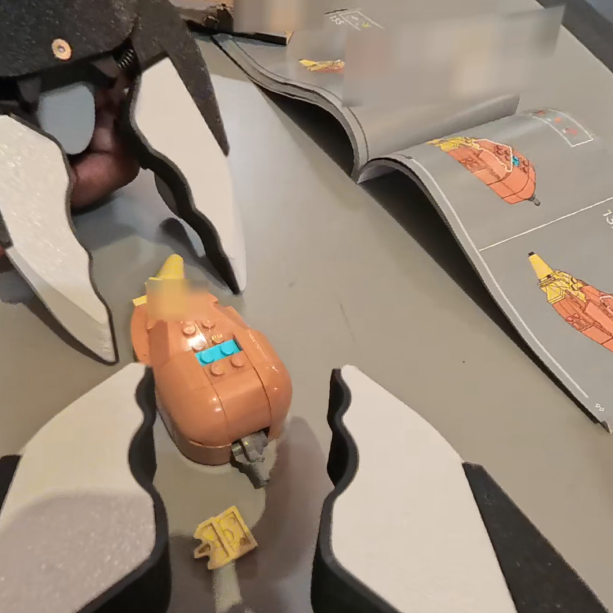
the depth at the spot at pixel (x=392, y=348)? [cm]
21.9 centimetres.

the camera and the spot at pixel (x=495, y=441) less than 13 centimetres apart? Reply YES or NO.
NO.

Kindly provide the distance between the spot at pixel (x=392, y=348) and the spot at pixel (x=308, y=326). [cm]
3.9 centimetres.

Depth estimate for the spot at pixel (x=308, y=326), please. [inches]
8.6 inches.

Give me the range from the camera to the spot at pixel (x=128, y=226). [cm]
24.3 centimetres.

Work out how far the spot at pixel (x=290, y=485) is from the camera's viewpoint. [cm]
16.7 centimetres.

